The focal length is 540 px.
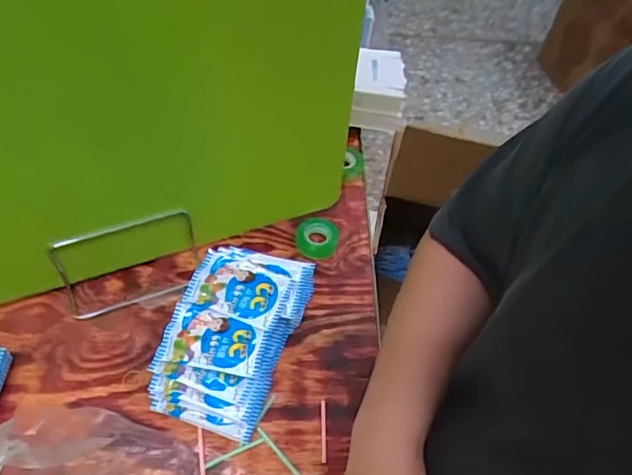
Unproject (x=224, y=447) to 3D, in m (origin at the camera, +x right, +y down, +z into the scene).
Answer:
(-0.088, 0.202, 0.520)

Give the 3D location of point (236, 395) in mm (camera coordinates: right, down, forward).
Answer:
(-76, 152, 519)

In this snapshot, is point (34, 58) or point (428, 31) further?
point (428, 31)

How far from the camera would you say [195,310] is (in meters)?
0.56

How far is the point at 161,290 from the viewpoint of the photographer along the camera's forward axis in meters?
0.62

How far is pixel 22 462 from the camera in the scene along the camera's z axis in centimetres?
38.7

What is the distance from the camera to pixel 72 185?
0.59m

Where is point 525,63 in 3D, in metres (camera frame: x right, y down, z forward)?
(0.777, -0.647, 2.011)

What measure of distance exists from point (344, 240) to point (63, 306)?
33.3 centimetres

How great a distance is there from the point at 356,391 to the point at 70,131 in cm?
38.5

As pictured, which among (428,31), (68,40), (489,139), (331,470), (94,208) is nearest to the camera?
(68,40)

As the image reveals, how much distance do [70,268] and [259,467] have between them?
11.46 inches

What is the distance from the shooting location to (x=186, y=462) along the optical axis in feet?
1.64

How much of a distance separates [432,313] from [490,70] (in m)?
1.76

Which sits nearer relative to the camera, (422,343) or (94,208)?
(422,343)

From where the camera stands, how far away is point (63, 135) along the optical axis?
52.8cm

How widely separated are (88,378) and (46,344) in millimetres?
64

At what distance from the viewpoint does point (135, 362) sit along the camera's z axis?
0.56 m

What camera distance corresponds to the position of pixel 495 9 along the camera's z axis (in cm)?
218.8

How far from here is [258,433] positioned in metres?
0.53

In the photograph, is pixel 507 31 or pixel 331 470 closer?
pixel 331 470

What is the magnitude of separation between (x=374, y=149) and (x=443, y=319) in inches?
45.54

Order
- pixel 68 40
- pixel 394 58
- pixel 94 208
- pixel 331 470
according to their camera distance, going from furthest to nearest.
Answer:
pixel 394 58, pixel 94 208, pixel 331 470, pixel 68 40
